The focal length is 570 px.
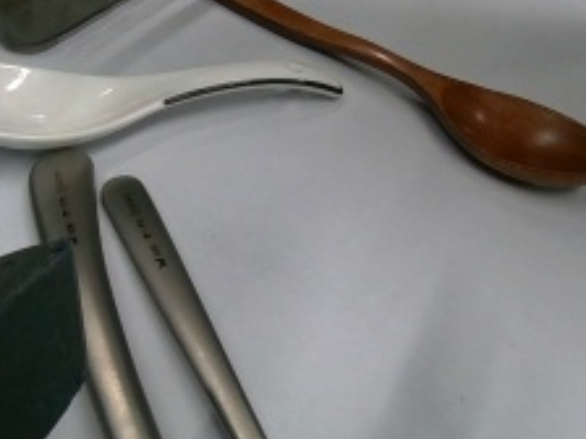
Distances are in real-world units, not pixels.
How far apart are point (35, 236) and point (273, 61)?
10.1 centimetres

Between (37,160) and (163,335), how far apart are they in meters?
0.070

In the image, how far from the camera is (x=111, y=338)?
13.9 cm

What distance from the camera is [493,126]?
0.202m

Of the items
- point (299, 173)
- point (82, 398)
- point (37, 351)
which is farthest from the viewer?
point (299, 173)

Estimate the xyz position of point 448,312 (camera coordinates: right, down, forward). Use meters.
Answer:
(0.045, 0.027, 0.161)

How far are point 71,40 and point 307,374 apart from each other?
0.515ft

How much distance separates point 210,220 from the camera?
17.1 centimetres

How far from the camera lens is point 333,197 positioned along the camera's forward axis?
0.184 metres

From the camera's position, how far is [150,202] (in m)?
0.169

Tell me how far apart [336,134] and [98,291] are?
0.100m

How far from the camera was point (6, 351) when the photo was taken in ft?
0.218

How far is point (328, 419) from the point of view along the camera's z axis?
137 millimetres

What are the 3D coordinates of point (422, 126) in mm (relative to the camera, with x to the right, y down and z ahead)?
(49, -35, 213)

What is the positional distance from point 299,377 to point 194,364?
0.086 ft

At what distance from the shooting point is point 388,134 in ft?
0.681

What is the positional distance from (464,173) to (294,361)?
9.6 cm

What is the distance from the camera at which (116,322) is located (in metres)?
0.143

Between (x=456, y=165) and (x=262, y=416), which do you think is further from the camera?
(x=456, y=165)

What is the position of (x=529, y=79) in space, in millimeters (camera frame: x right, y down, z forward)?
(102, -60, 242)

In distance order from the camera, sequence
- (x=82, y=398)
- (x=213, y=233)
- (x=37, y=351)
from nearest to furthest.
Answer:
1. (x=37, y=351)
2. (x=82, y=398)
3. (x=213, y=233)

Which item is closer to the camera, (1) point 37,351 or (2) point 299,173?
(1) point 37,351
